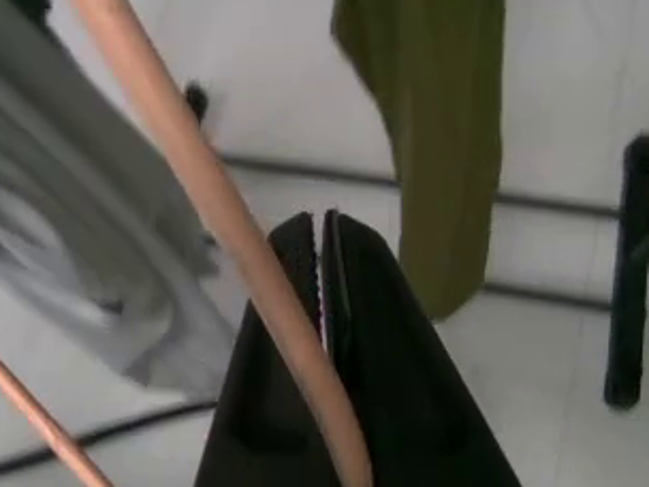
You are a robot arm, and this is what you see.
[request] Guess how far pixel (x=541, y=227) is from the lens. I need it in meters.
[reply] Somewhere near 1.075 m.
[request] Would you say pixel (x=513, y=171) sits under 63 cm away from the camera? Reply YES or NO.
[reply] NO
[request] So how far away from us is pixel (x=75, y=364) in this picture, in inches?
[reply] I'd estimate 42.4 in.
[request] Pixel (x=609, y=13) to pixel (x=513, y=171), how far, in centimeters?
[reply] My estimate is 34.3 cm.
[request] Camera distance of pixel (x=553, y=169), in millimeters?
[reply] Looks like 1108 mm.
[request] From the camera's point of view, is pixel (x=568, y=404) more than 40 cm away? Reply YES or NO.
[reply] YES
